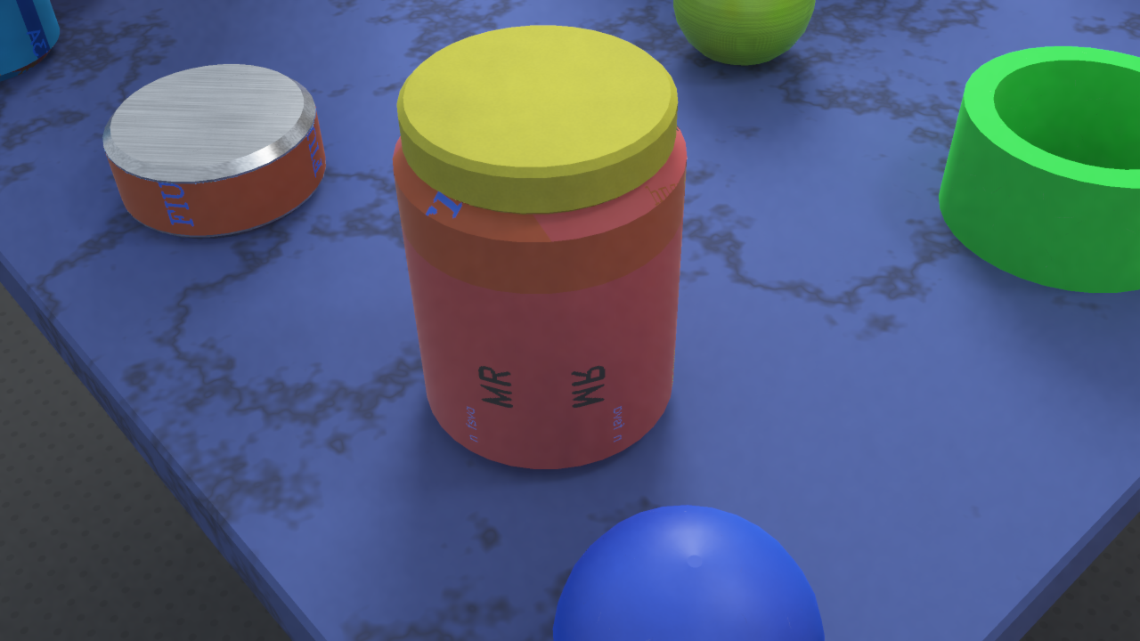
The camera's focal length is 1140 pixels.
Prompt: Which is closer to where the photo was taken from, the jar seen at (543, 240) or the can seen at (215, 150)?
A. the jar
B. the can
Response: A.

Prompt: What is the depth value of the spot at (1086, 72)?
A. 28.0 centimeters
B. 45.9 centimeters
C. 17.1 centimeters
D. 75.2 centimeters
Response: B.

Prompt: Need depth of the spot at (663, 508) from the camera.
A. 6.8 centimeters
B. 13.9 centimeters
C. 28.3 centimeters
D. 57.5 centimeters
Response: C.

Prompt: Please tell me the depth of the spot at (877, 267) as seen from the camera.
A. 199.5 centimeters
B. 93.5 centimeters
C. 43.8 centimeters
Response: C.

